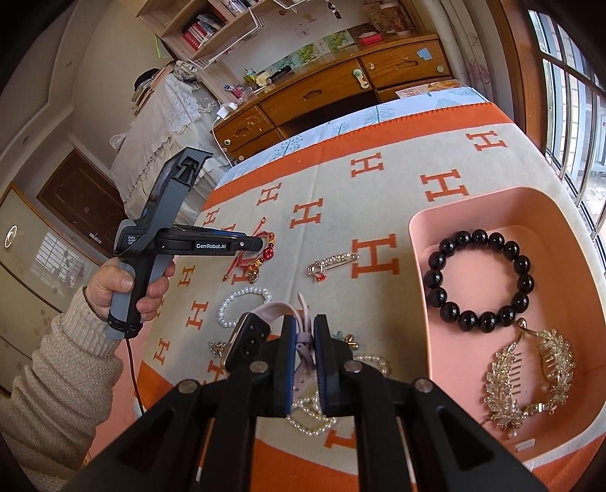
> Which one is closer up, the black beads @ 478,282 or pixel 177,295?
The black beads @ 478,282.
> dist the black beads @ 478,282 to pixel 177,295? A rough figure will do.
About 447 millimetres.
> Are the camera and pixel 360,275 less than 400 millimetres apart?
Yes.
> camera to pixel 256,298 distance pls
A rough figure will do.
About 265 millimetres.
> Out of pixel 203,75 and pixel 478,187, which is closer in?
Pixel 478,187.
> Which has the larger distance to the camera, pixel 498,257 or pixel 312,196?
Pixel 312,196.
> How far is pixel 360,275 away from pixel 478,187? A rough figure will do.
About 156 millimetres.
